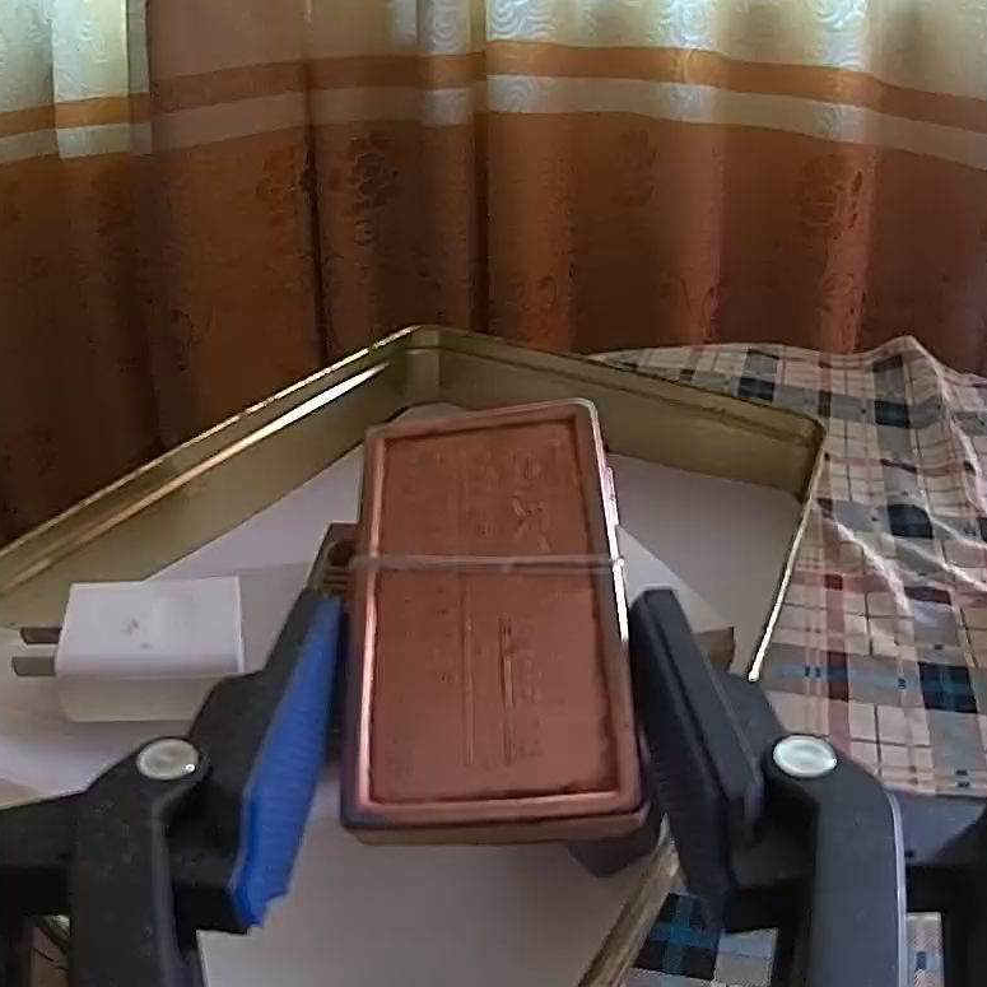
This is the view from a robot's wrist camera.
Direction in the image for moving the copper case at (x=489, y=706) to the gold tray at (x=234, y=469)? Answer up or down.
Up.
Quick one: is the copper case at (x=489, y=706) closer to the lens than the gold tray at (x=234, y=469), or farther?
Closer.
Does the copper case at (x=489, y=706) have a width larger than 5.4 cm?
No.
